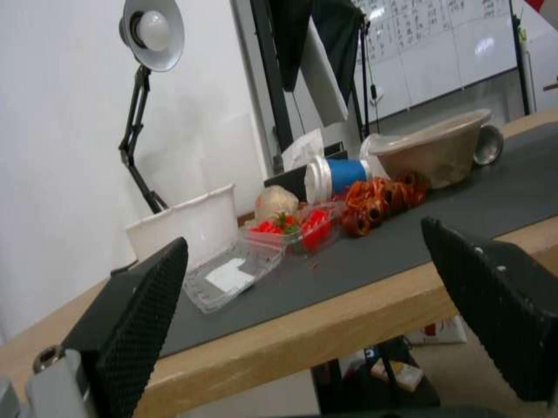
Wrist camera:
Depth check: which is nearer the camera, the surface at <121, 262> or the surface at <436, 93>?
The surface at <121, 262>

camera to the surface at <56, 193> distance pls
88.6 centimeters

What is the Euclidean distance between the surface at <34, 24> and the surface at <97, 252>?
54.1 centimeters

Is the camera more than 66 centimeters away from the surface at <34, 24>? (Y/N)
Y

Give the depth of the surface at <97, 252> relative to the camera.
90.7 centimeters

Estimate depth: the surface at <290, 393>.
95.4 centimeters

